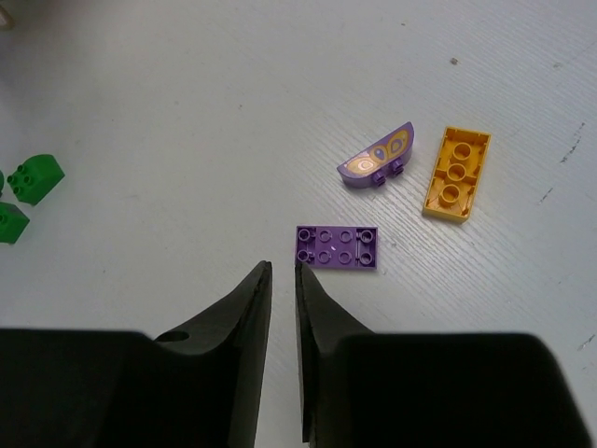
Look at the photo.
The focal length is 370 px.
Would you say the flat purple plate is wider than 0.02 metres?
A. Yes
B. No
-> A
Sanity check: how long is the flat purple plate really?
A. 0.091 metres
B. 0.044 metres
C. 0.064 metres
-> C
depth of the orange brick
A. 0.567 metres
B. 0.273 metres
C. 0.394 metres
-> B
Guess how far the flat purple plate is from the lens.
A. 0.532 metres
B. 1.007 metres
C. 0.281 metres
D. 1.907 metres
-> C
